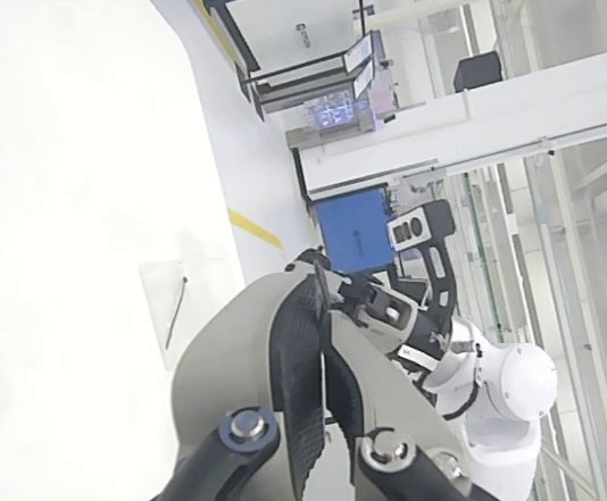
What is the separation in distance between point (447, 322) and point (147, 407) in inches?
10.28

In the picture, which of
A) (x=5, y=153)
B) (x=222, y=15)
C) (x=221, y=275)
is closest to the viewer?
(x=5, y=153)

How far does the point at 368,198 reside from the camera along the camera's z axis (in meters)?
4.411

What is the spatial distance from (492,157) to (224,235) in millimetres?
3648

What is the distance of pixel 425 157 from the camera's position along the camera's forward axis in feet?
13.200

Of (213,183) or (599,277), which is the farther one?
(599,277)

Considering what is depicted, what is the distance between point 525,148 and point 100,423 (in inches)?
157.54

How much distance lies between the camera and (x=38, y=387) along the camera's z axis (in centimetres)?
28.3

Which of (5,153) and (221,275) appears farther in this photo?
(221,275)

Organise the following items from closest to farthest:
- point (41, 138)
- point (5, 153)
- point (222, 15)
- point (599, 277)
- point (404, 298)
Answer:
point (5, 153)
point (41, 138)
point (404, 298)
point (222, 15)
point (599, 277)

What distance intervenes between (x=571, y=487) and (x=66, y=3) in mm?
5999

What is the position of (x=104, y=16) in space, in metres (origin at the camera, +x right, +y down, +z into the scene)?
(-0.179, -0.207, 0.496)

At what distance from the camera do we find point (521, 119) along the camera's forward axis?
12.378 feet

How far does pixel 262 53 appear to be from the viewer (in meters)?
3.400

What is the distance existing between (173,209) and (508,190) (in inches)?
208.37

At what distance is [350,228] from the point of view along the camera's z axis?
14.676 feet

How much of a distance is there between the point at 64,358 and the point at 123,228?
14.4cm

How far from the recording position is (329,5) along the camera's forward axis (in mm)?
3102

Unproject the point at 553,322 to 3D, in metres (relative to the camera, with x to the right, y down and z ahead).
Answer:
(2.574, 0.743, 5.135)

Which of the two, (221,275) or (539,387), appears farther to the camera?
(221,275)

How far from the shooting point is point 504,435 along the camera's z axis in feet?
1.472

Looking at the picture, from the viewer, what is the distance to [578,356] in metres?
4.922

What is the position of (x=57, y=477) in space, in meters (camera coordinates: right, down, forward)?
(-0.137, 0.127, 0.275)
